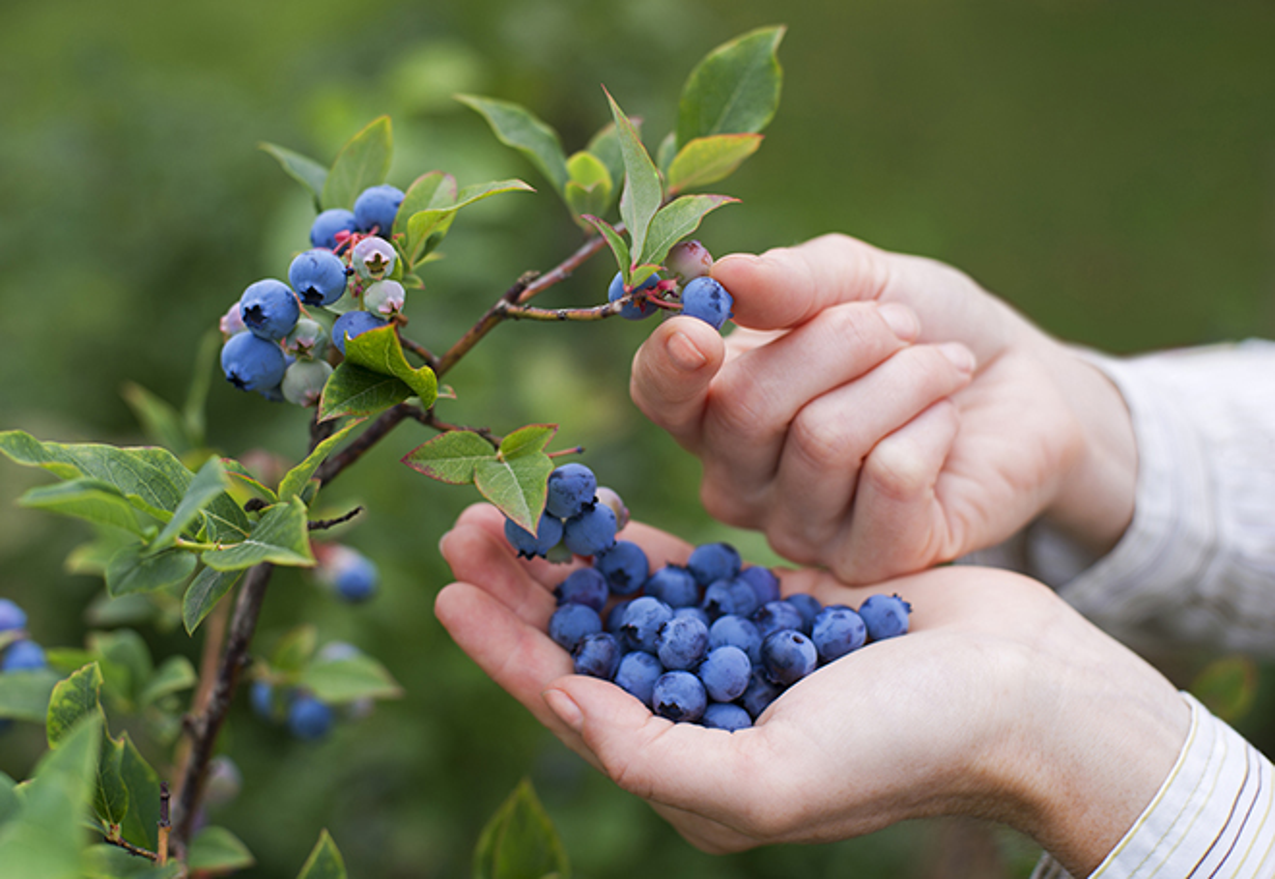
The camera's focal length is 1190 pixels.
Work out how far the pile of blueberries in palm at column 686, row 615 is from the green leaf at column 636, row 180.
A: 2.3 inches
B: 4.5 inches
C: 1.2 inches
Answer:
B
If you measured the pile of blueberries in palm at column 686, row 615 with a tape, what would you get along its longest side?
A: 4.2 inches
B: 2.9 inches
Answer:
A
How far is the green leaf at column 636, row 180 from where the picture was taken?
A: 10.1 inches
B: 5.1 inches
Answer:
A
